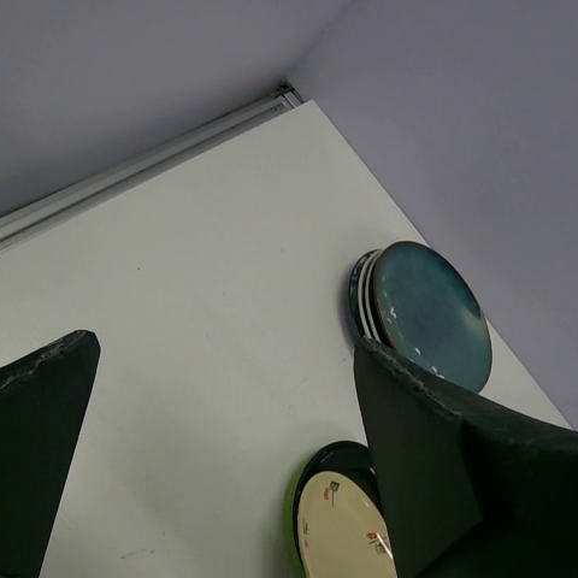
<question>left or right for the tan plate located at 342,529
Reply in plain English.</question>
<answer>Pretty sure it's right.</answer>
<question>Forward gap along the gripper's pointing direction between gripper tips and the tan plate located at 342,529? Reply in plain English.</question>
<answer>3.6 centimetres.</answer>
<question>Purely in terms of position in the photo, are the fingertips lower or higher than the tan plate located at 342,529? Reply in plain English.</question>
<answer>In the photo, the fingertips appear higher than the tan plate located at 342,529.</answer>
